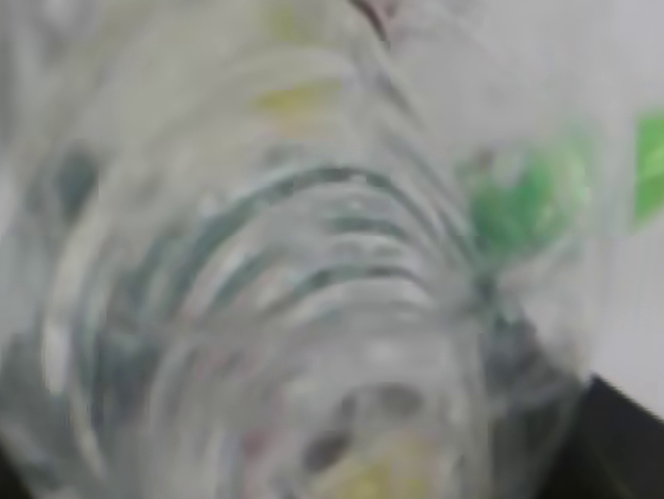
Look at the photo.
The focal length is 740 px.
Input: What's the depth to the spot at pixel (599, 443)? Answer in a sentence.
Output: Looking through the camera, the spot at pixel (599, 443) is about 3.1 inches away.
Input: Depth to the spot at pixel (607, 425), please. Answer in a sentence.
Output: From where the picture was taken, the spot at pixel (607, 425) is about 3.2 inches away.
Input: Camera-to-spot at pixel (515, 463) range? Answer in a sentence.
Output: Seen from the camera, the spot at pixel (515, 463) lies at a depth of 3.5 inches.
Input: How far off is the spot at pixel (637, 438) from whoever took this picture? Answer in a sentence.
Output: The depth of the spot at pixel (637, 438) is 3.2 inches.
